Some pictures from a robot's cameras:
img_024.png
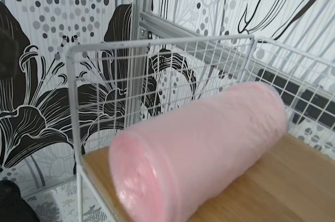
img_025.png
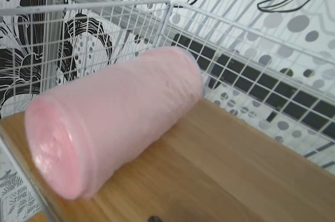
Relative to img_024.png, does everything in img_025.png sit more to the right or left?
left
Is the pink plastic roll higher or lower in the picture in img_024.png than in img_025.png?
lower
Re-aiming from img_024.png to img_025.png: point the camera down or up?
down
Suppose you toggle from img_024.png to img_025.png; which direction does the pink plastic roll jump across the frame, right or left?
left
